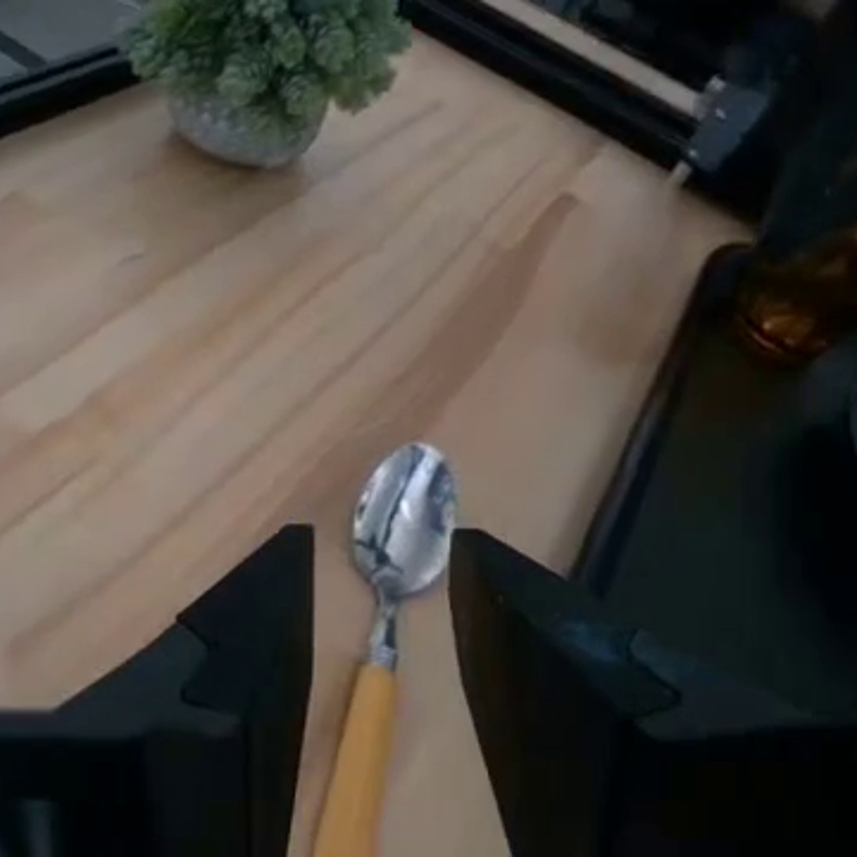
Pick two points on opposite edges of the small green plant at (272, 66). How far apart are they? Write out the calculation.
Real size: about 13.1 cm
Endpoints: (134, 66), (389, 66)
Apparent size = 389 - 134 = 255 px
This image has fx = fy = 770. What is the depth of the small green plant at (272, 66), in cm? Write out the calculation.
Distance from the camera = focal length * real size / apparent size = 770 * 13.1 / 255 = 39.6 cm
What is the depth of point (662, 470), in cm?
38.7
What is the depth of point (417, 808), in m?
0.255
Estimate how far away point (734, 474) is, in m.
0.399
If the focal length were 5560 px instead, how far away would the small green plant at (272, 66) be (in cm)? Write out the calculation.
Distance from the camera = focal length * real size / apparent size = 5560 * 13.1 / 255 = 285.6 cm
